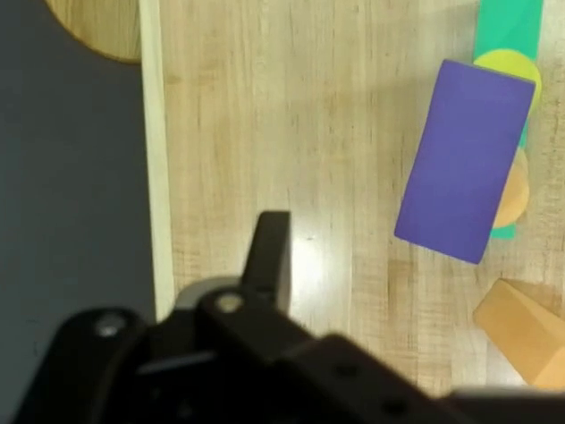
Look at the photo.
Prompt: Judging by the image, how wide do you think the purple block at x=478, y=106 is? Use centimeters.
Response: 3.4 centimeters

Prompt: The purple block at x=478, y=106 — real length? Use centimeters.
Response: 7.0 centimeters

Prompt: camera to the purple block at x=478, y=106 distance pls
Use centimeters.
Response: 24.0 centimeters

